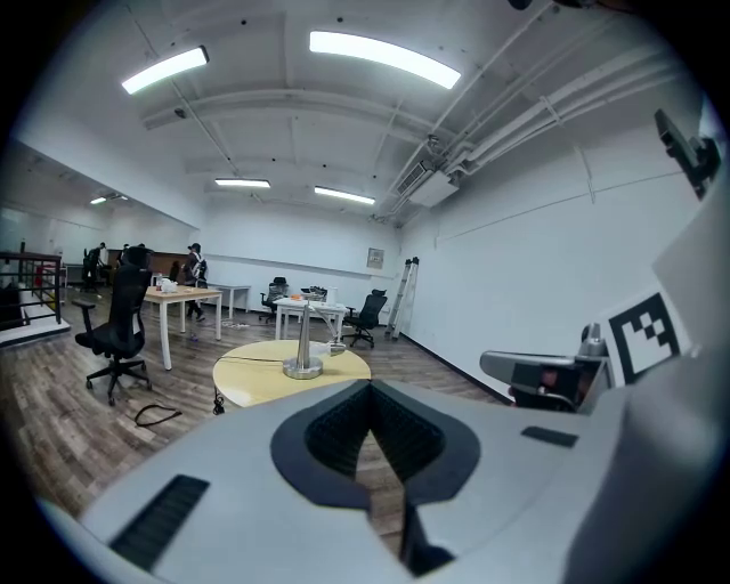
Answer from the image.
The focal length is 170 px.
In this photo, of the spot at x=463, y=330 and the spot at x=362, y=252, the one closer to the camera is the spot at x=463, y=330.
The spot at x=383, y=264 and the spot at x=463, y=232 are 2.60 meters apart.
The Euclidean distance from the spot at x=362, y=252 to the spot at x=463, y=330 measures 3.30 meters.
